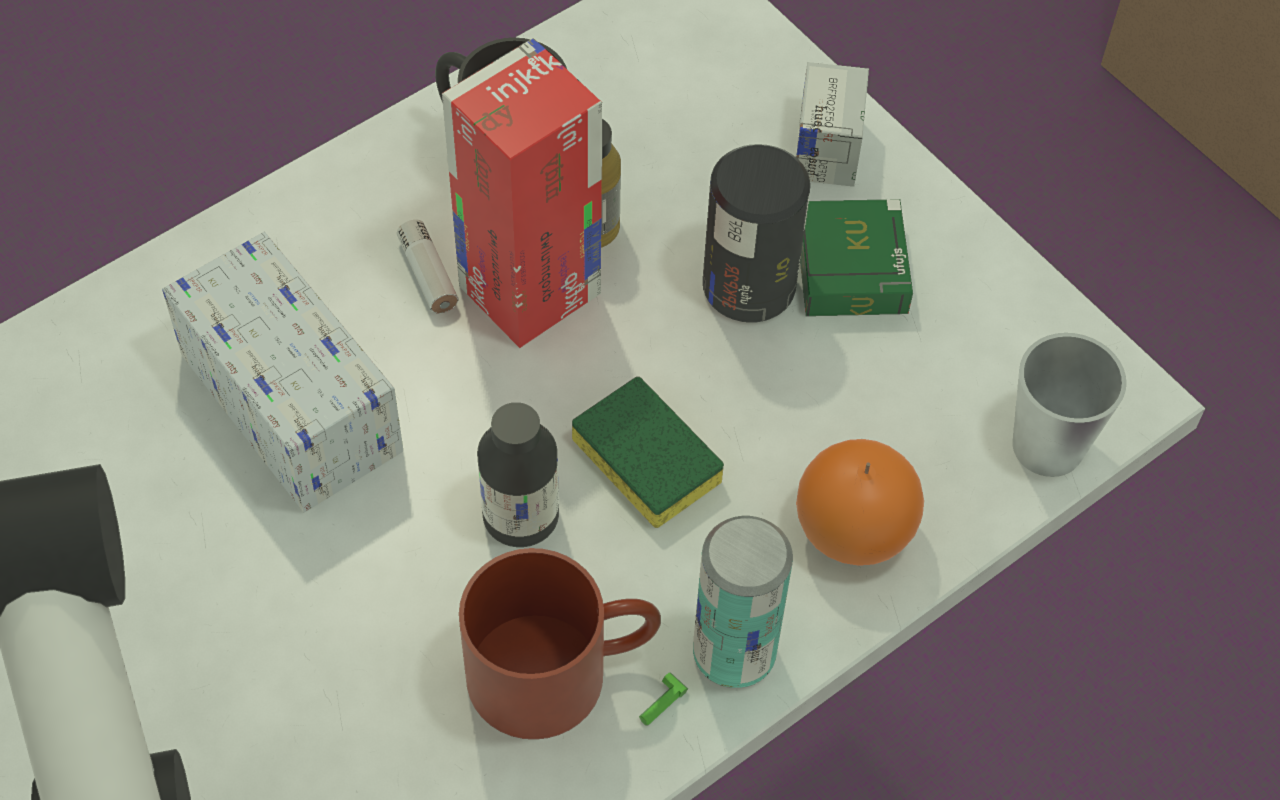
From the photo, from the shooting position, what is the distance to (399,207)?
4.966ft

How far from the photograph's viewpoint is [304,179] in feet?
5.005

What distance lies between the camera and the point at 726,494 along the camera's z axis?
139.1 cm

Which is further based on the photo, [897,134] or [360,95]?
[360,95]

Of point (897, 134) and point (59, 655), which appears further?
point (897, 134)

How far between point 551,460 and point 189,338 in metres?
0.266

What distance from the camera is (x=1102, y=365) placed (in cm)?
136.5

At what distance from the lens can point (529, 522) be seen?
134.1cm

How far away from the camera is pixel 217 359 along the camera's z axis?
1346 mm

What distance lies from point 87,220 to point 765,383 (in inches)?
57.07

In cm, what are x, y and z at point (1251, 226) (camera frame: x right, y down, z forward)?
(77.8, -22.1, 267.4)

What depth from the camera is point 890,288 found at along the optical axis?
1.451 m

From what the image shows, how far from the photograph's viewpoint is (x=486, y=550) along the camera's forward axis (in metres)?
1.365

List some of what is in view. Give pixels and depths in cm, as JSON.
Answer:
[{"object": "can", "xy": [741, 600], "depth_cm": 121.1}, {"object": "mug", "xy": [540, 634], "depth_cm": 132.9}]

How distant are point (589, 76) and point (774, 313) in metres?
0.258

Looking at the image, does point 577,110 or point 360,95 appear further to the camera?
point 360,95

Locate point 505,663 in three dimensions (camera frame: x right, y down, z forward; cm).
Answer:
(-8.4, 16.5, 131.8)

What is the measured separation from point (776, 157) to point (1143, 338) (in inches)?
51.31
